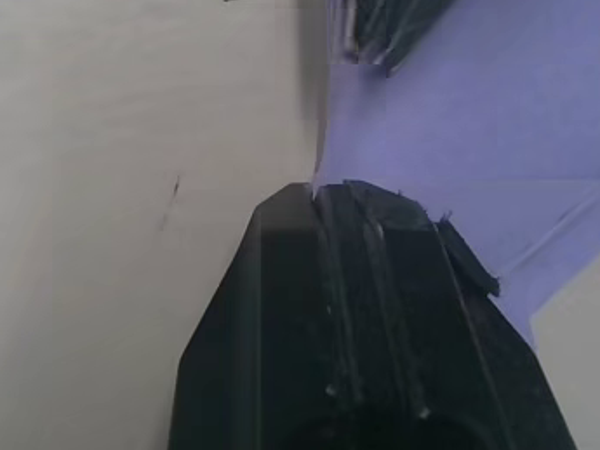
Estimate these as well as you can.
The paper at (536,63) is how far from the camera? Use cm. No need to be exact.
About 10 cm.

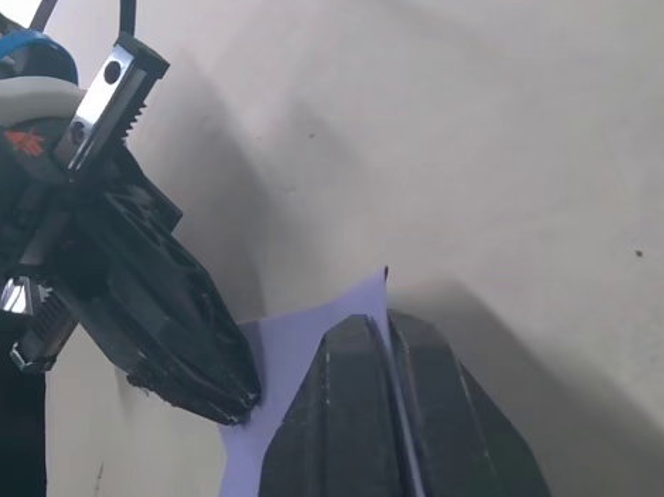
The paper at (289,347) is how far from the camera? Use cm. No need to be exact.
About 14 cm.

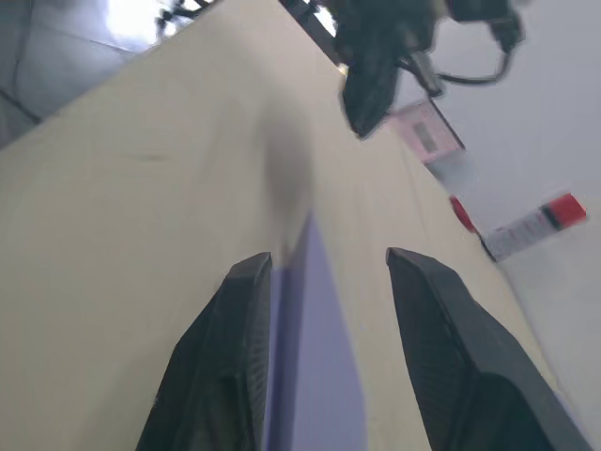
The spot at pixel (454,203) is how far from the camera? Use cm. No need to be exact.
About 73 cm.

